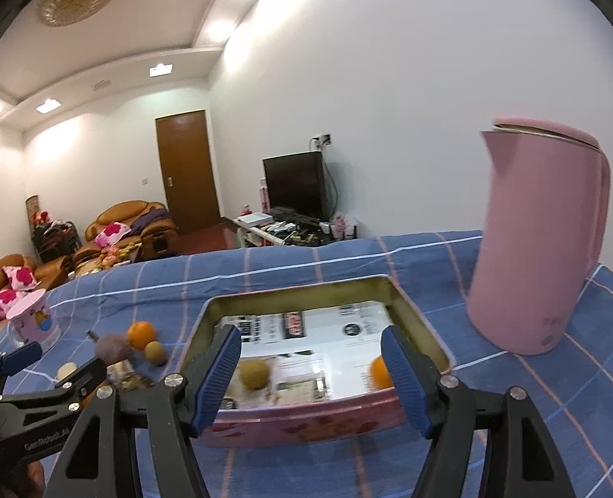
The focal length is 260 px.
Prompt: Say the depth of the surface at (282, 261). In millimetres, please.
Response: The depth is 324 mm.

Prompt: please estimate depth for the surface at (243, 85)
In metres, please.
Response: The surface at (243, 85) sits about 2.473 m away.

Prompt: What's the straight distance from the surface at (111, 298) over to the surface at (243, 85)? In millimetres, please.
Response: My estimate is 2960 mm.

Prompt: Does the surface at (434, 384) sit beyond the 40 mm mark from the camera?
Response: Yes

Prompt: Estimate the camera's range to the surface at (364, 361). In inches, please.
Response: Its depth is about 8.5 in.

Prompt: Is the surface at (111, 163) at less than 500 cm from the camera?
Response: Yes

